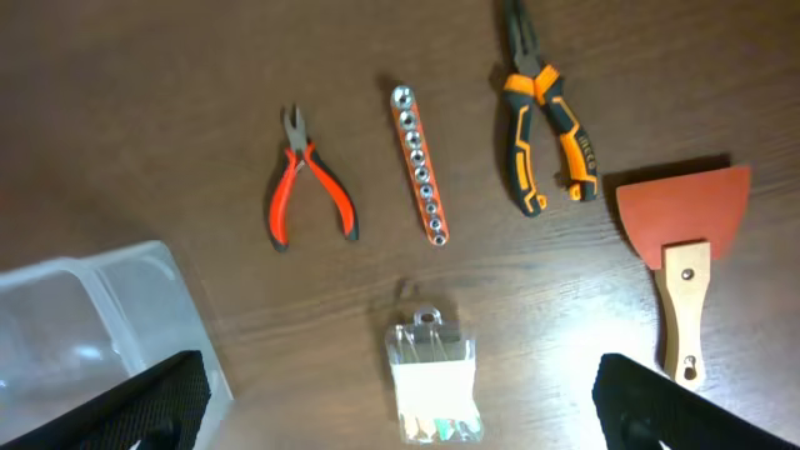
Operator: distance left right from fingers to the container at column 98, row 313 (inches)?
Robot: 10.3 inches left
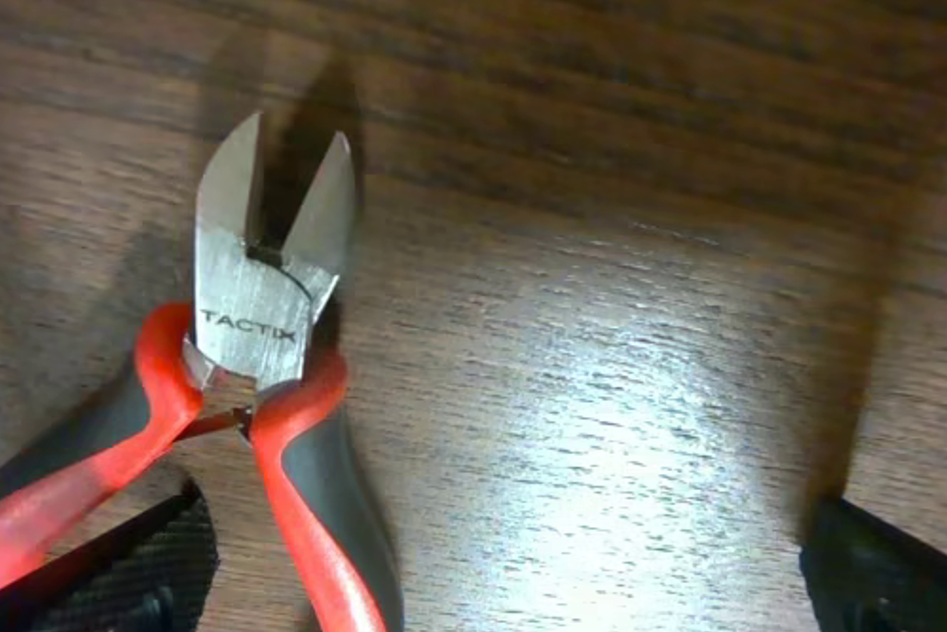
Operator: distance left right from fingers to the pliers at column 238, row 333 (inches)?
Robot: 1.1 inches left
